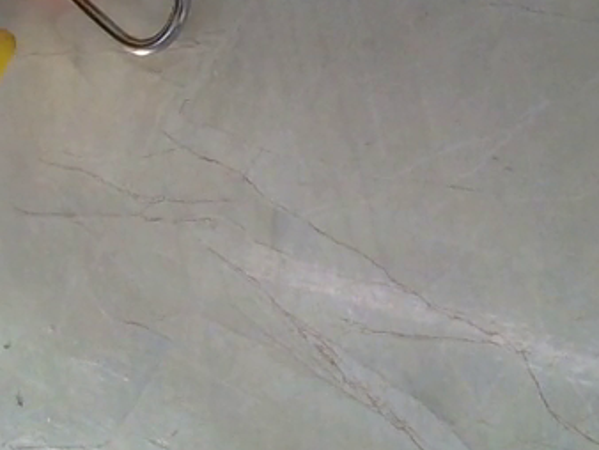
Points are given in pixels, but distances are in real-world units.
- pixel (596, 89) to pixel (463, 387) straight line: 72 millimetres
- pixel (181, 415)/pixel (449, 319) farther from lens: Pixel (181, 415)
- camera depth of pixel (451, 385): 163 millimetres
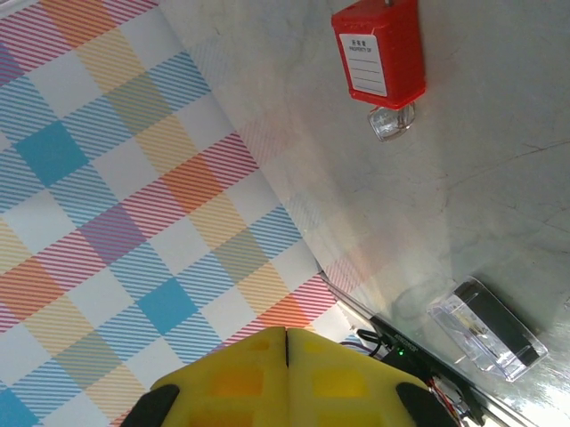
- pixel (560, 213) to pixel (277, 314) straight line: 651 millimetres
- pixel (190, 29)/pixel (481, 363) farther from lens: Pixel (190, 29)
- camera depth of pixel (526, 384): 262 millimetres
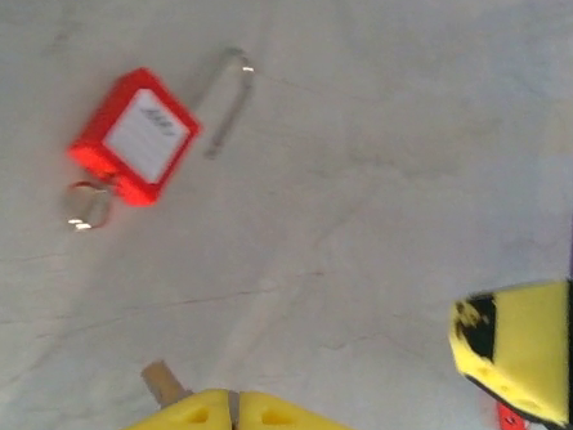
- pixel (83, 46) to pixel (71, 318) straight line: 114 millimetres
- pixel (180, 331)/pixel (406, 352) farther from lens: Pixel (406, 352)
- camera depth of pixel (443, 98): 431 millimetres
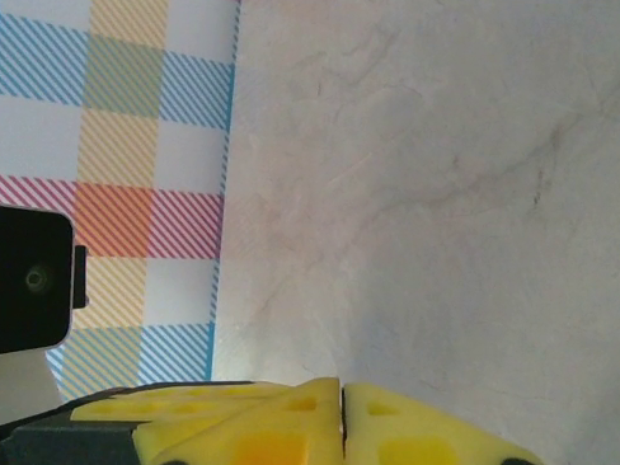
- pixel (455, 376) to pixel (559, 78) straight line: 160 millimetres
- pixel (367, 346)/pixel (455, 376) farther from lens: Pixel (367, 346)
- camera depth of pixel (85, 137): 594 millimetres
